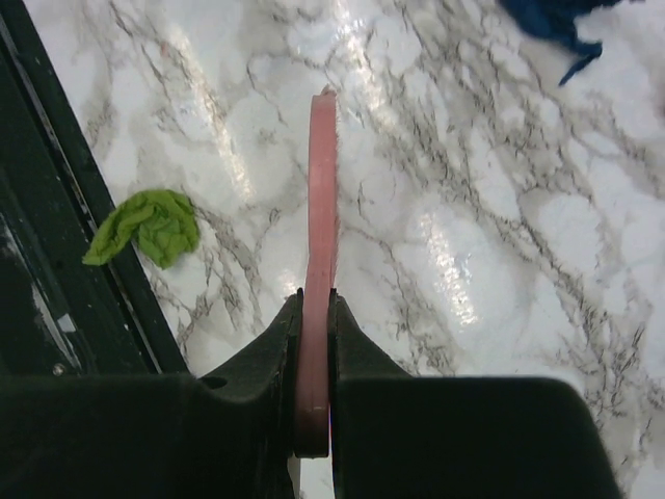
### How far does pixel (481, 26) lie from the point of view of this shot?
Pixel (481, 26) sits about 294 millimeters away.

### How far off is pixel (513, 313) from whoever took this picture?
That's 322 millimeters.

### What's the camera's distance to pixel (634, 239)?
Roughly 307 millimeters from the viewpoint.

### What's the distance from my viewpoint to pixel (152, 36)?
Looks like 316 millimeters.

